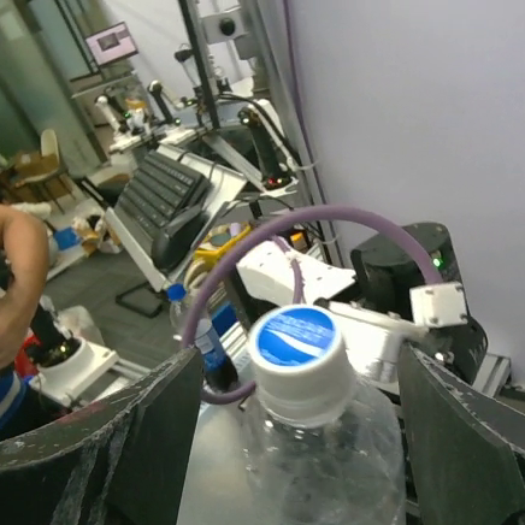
Does the width of the cap at column 304, row 372 fall short of 5 cm? Answer yes or no.

yes

how far and which way, in camera directions (left/right, up/down, forward/back), is the cap at column 304, row 372 from the bottle at column 322, row 434?

left: 0.5 cm, then up: 2.1 cm, then back: 1.3 cm

